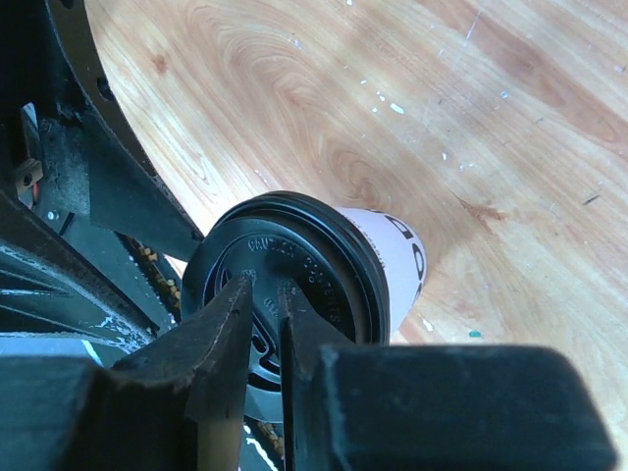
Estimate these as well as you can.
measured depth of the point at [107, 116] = 0.154 m.
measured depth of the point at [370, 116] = 0.250 m.
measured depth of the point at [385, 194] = 0.252 m.
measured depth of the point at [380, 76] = 0.244 m.
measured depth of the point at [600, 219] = 0.205 m.
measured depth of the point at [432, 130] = 0.235 m.
